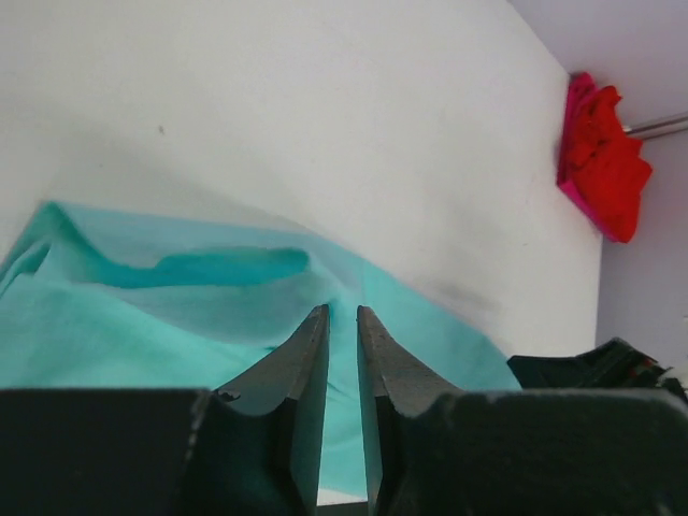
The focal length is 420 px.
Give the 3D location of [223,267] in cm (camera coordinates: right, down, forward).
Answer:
(-9.5, 0.2, 32.5)

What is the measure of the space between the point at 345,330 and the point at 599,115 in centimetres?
61.3

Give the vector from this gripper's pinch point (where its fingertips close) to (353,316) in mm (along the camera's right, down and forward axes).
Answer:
(8, 32, 250)

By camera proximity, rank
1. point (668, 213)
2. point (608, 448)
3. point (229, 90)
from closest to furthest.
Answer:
point (608, 448), point (229, 90), point (668, 213)

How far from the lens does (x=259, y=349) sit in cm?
33.1

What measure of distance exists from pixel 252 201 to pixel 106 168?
0.106 meters

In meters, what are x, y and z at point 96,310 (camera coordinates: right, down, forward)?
(-0.163, 0.030, 0.273)

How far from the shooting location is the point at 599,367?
1.176 feet

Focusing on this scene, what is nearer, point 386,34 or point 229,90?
point 229,90

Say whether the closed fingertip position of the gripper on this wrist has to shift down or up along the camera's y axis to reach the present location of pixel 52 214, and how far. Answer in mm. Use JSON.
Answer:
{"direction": "up", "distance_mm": 48}

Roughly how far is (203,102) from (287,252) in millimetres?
133

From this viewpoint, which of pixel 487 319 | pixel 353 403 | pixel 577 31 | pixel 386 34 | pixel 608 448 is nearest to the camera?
pixel 608 448

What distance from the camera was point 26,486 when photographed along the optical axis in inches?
1.15

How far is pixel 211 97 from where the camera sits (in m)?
0.325

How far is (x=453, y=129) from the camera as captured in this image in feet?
1.671

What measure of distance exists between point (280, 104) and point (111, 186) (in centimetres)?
15.5

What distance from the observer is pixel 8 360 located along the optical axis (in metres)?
0.245

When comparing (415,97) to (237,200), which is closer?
(237,200)

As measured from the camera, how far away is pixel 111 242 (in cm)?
28.0

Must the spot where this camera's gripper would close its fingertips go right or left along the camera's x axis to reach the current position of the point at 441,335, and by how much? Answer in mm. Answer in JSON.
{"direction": "right", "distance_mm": 109}

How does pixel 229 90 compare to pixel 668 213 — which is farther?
pixel 668 213

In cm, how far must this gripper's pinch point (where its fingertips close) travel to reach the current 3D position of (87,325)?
20.5

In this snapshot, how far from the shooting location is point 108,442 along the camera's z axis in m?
0.031

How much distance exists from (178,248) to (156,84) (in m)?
0.119

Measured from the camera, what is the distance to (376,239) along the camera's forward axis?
0.426 m

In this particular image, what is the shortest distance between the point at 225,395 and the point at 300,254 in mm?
296

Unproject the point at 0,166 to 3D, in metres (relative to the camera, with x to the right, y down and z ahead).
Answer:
(-0.204, -0.058, 0.245)
